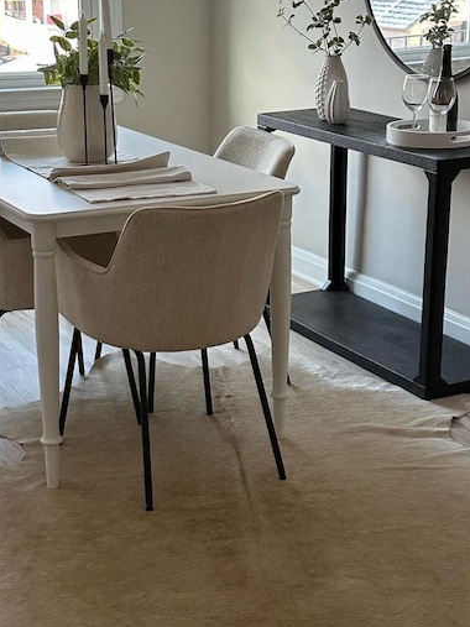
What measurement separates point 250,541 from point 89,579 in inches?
15.7

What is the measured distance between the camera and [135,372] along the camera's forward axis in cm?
372

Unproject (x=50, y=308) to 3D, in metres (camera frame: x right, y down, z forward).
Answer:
(-0.46, -0.01, 2.79)

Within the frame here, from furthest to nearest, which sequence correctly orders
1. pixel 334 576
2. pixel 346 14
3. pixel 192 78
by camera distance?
pixel 192 78 > pixel 346 14 > pixel 334 576

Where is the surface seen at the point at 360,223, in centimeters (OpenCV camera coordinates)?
(50, -36, 449)

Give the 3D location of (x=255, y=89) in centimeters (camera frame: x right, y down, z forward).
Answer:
(9, -101, 509)

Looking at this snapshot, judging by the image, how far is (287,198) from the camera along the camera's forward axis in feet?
9.81

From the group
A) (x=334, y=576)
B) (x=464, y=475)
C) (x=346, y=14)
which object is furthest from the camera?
(x=346, y=14)

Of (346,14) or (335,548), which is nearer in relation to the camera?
(335,548)

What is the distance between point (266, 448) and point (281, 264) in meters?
0.53

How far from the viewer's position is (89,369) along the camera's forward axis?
3.80 meters

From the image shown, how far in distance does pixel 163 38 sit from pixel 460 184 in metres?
1.99

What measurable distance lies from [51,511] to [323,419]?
93 cm

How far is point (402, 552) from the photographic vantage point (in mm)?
2628

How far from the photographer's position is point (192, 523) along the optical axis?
109 inches

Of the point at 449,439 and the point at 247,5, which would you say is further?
the point at 247,5

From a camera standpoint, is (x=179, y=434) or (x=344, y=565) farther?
(x=179, y=434)

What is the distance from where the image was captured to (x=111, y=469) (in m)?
3.05

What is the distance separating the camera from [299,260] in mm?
4891

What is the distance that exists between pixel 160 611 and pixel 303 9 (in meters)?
3.00

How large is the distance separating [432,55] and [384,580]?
1.91 m

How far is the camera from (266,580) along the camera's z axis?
2.50 meters

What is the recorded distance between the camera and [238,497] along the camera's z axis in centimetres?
289
